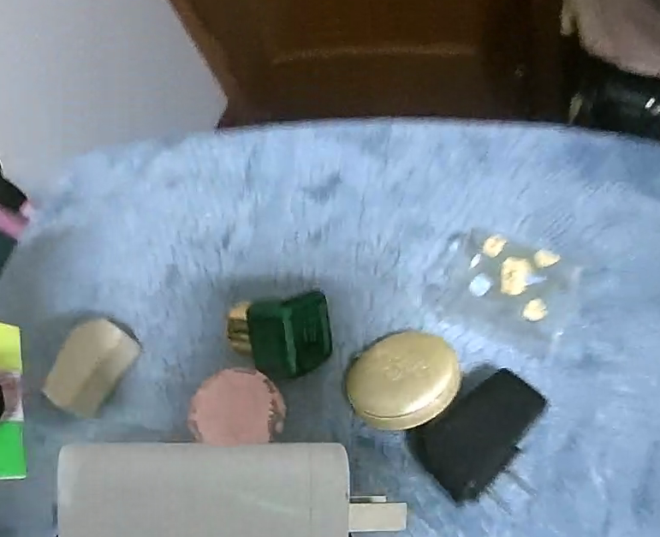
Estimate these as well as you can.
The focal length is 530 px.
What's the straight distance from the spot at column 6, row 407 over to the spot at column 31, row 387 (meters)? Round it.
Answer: 0.21
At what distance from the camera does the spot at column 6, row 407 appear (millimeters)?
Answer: 135
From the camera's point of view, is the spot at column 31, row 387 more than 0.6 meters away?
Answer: nope
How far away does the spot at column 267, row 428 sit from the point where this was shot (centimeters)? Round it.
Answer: 24
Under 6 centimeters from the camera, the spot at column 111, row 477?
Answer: nope
